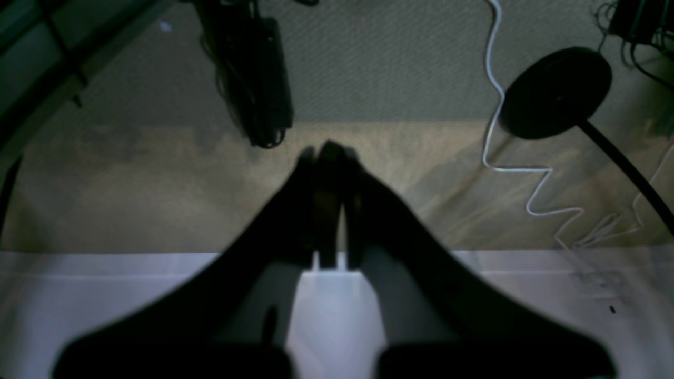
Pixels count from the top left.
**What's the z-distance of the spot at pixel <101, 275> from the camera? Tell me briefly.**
Close to 121.3 centimetres.

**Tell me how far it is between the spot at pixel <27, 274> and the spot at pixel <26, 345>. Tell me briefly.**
It's about 30.6 centimetres.

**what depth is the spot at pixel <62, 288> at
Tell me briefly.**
Looks like 117.8 centimetres.

